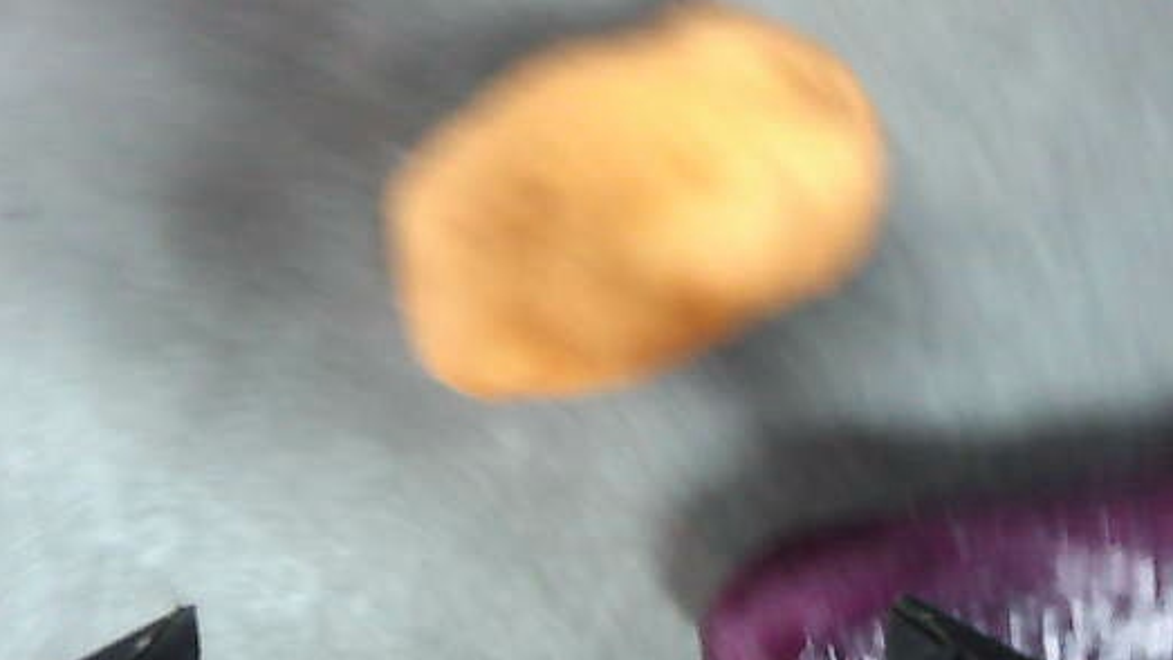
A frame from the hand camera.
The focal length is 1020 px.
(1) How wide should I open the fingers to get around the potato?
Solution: Maybe 2.3 in.
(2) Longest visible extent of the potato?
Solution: I make the potato about 3.6 in.
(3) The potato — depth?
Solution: Approximately 6.8 in.
